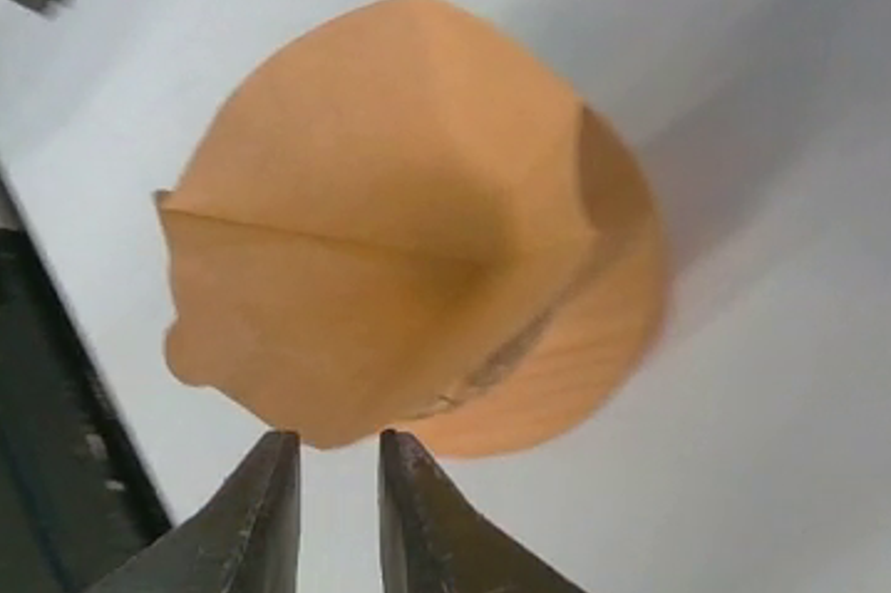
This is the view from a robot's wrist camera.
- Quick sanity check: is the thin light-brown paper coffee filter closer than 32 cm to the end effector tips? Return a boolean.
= True
